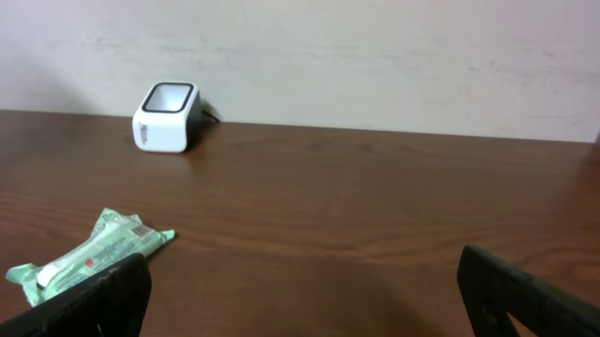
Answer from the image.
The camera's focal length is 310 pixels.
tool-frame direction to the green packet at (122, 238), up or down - down
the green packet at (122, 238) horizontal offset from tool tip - left: 171 millimetres
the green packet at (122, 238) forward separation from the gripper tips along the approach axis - 165 millimetres
